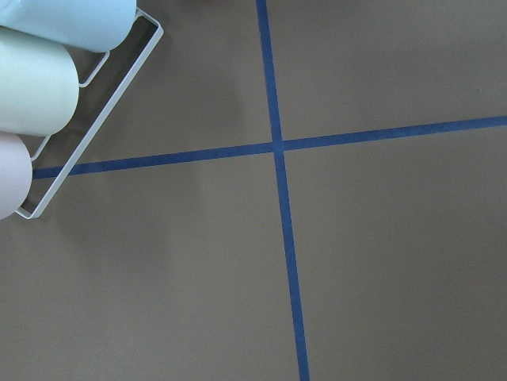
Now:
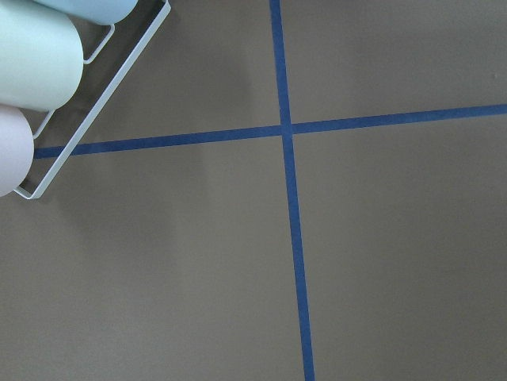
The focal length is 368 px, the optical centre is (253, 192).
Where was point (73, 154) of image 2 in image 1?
[71, 174]
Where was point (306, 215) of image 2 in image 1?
[298, 229]
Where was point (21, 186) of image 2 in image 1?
[22, 207]
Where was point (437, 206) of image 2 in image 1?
[427, 218]
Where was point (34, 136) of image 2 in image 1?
[32, 158]
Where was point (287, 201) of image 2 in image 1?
[280, 215]
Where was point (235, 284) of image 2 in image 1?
[231, 298]
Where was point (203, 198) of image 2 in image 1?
[198, 214]
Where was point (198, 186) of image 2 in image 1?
[193, 203]
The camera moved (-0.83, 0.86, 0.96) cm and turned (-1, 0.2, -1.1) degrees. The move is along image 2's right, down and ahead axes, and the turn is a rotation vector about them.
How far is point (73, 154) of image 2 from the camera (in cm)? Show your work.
Match in image 1: (71, 174)
Lens distortion: small
Without the rotation = (71, 174) rotated by (1, -0.2, 1.1) degrees = (70, 164)
Disparity in y = 164 - 154 = 10 px
Pixels from centre = 164 - 192 = -28 px
Depth = (focal length * move down - pixels from centre * move ahead) / disparity = (368 * 0.86 - (-28) * 0.96) / 10 = (316.48 - (-26.88)) / 10 = 343.36 / 10 = 34.3 cm
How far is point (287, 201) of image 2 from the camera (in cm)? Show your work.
Match in image 1: (280, 215)
Lens distortion: small
Without the rotation = (280, 215) rotated by (1, -0.2, 1.1) degrees = (278, 209)
Disparity in x = 278 - 287 = -9 px, too small to triangulate
Estimated depth: about 35.7 cm
